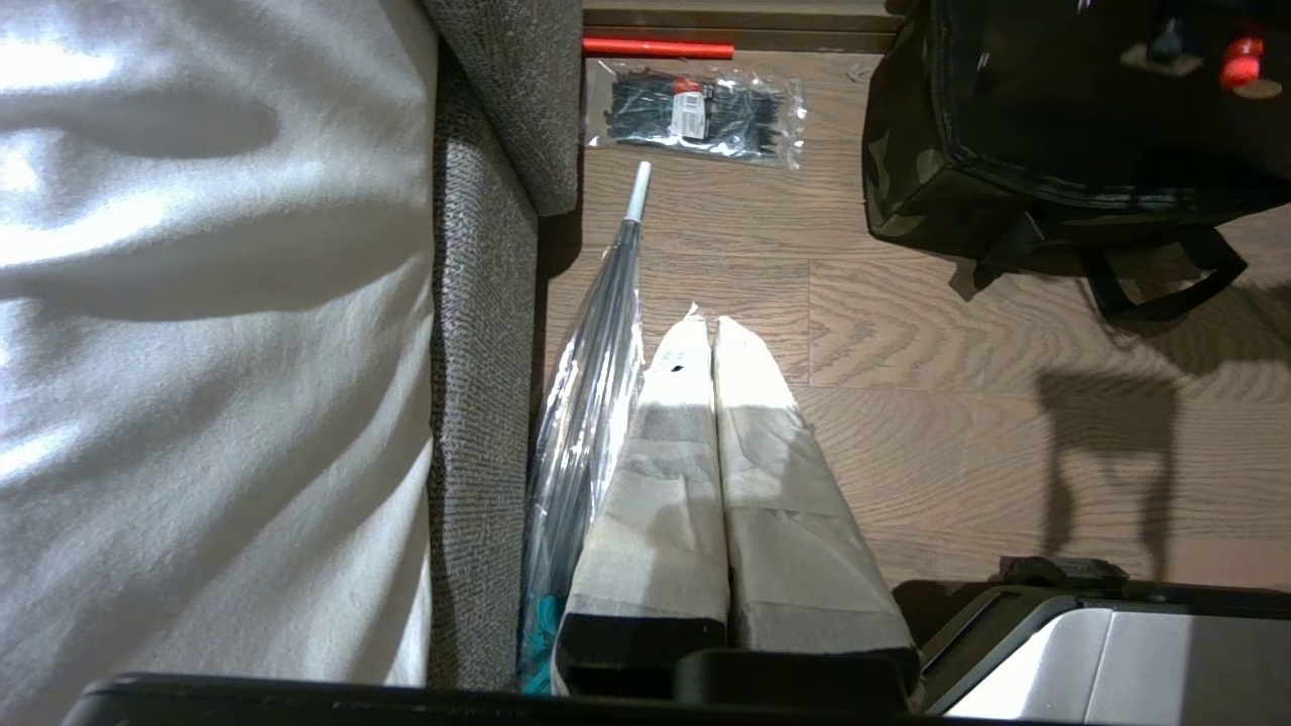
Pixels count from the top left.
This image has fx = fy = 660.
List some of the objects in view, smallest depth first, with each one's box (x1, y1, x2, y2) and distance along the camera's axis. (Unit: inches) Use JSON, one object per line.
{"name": "white bed sheet", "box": [0, 0, 437, 724], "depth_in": 6.6}
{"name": "black camouflage bag", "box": [863, 0, 1291, 321], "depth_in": 19.9}
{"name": "clear plastic umbrella", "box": [517, 162, 651, 694], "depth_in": 24.9}
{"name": "pack of black zip ties", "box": [584, 59, 806, 169], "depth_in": 27.3}
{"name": "red stick", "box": [583, 37, 734, 59], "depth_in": 27.5}

